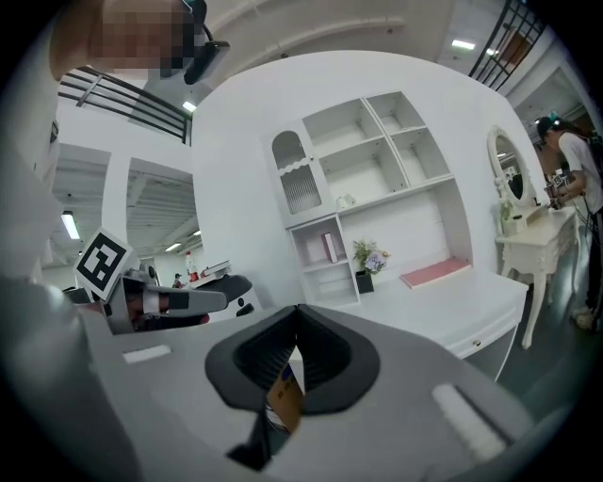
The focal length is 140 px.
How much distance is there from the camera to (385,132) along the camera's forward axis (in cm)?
60.0

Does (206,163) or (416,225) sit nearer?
(416,225)

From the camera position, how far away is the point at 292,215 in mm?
772

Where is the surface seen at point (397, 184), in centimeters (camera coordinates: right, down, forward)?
(55.5, -31.7, 70.1)

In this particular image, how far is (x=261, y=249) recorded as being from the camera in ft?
3.722

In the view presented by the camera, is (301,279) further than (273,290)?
No

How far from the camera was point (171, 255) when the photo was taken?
378.8 centimetres

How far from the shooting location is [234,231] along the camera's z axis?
121.2 centimetres

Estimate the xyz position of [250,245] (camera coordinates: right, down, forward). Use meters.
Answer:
(-0.430, 0.054, 1.167)

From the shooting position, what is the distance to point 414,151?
737 mm

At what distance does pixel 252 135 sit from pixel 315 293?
4.606ft

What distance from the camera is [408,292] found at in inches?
24.29

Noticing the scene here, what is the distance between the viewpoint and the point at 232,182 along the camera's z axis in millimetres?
1183

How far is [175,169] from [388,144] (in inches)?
78.83

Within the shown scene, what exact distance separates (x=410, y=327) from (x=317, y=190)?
73.2cm

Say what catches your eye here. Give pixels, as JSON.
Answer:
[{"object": "white desk", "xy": [471, 302]}]

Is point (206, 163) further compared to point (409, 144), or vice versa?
point (206, 163)

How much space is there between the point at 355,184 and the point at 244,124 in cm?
118.7
